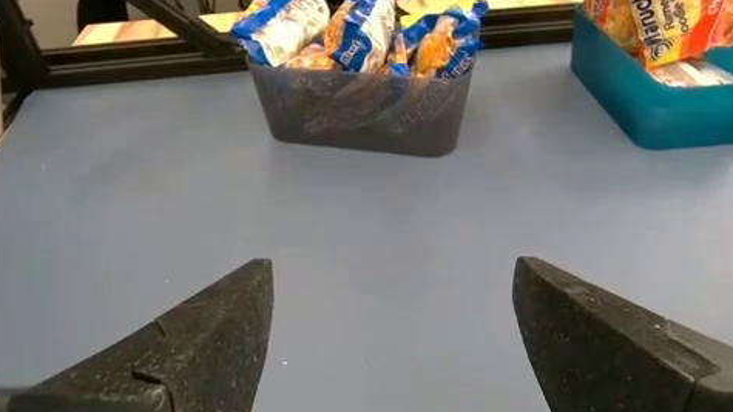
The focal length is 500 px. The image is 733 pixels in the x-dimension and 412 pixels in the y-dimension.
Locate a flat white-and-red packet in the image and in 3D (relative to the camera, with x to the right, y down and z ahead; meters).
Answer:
[709,71], at (0.325, -0.127, 0.479)

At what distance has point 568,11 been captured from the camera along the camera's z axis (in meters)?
0.625

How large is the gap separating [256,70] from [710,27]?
1.249 feet

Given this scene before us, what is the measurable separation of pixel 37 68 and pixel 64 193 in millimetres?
218

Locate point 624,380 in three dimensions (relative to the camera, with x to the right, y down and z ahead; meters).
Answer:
(0.038, 0.025, 0.074)

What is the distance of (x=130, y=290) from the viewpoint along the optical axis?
1.134 ft

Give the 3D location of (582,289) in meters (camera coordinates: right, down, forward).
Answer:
(0.038, 0.015, 0.090)

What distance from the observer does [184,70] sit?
0.572 m

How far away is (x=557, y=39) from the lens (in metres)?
0.604

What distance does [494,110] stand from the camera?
501mm

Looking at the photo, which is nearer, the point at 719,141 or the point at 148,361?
the point at 148,361

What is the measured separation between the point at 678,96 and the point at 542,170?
117 millimetres

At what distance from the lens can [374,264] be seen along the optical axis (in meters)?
0.357

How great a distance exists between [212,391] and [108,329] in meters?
0.296

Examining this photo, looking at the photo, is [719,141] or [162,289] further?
[719,141]

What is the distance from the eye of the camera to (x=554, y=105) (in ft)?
1.653

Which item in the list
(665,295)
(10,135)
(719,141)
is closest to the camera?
(665,295)

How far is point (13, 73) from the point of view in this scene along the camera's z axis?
1.779ft
